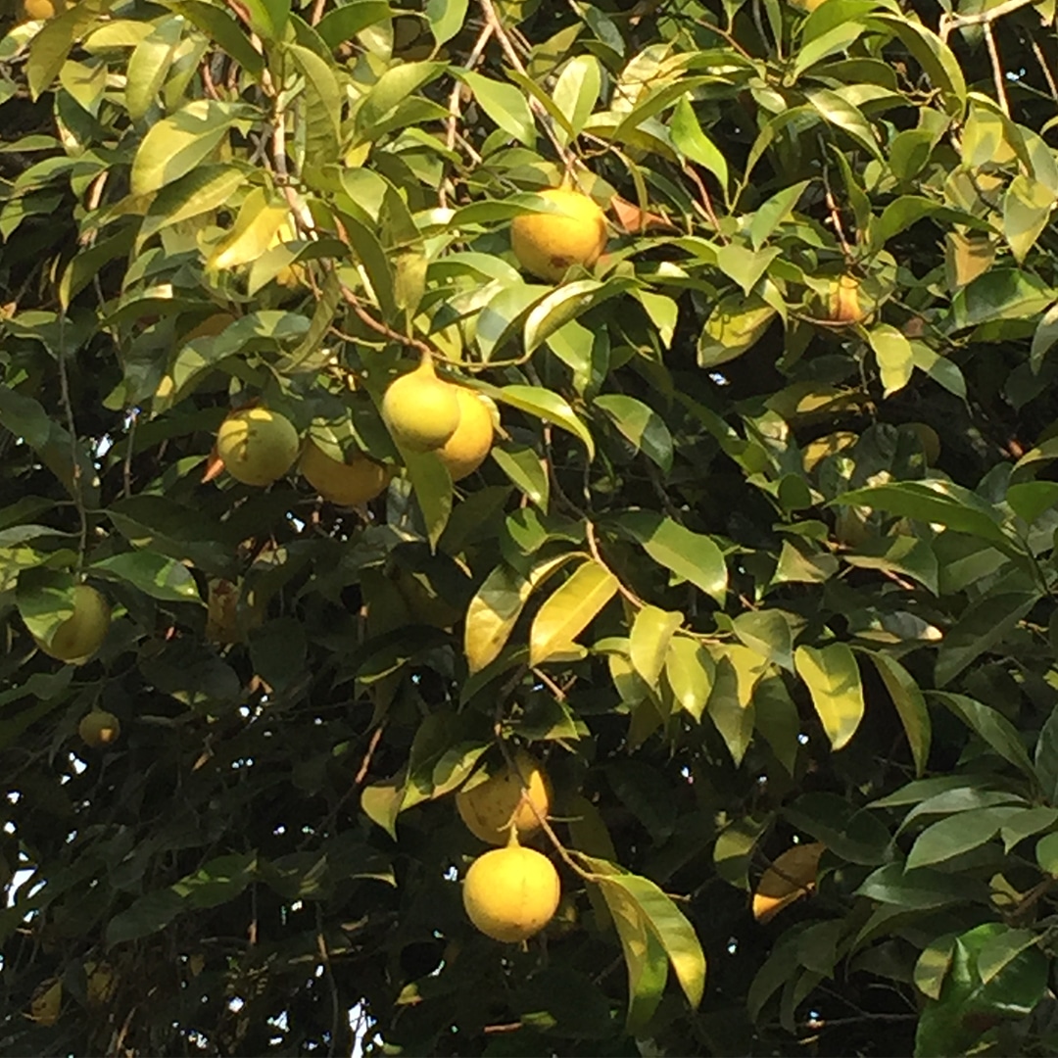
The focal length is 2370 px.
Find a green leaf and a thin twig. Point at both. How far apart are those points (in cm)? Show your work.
Green leaf: pixel (935, 507), depth ≈ 133.6 cm
Thin twig: pixel (73, 446), depth ≈ 147.6 cm
Offset across the image ≈ 51.4 cm
Depth offset = 147.6 - 133.6 = 14.0 cm
Distance = √(offset across the image² + depth offset²) = √(51.4² + 14.0²) = 53.3 cm
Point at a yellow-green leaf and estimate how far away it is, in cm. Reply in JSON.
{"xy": [833, 689], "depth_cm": 140.8}
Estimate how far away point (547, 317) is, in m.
1.319
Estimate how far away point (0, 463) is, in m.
1.841
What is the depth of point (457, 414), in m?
1.273
